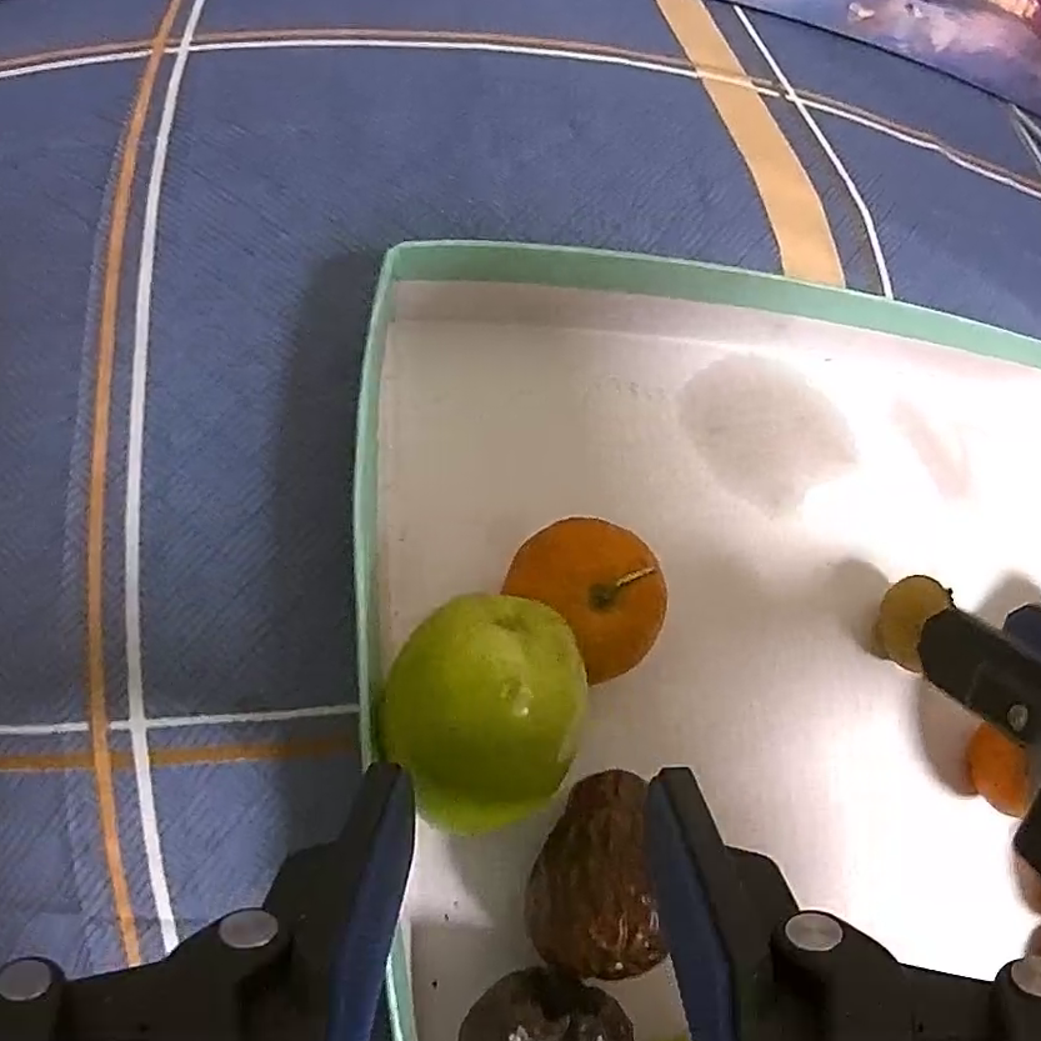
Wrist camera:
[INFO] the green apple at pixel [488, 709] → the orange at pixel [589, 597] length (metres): 0.04
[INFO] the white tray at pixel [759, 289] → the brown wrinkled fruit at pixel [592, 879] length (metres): 0.15
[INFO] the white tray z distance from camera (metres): 0.19
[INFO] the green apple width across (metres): 0.04
